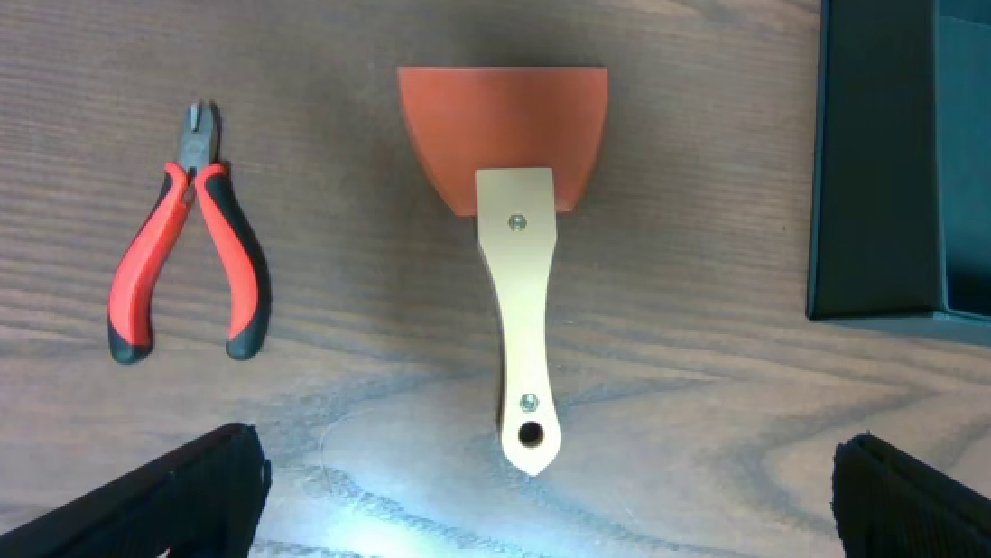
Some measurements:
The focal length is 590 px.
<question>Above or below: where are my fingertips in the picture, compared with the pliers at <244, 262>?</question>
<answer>Below.</answer>
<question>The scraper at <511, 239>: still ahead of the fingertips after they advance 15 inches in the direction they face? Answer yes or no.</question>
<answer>No.</answer>
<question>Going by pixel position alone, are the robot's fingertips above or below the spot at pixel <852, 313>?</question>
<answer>Below.</answer>
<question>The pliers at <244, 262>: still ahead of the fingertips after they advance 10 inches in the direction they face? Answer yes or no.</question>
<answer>No.</answer>
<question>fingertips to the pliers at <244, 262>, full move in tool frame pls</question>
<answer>4.9 inches left, then 1.3 inches down, then 5.5 inches forward.</answer>
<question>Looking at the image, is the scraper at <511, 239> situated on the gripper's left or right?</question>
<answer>Left.</answer>
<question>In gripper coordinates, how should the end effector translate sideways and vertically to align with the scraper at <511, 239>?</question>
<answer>0.7 inches left, then 1.2 inches down.</answer>
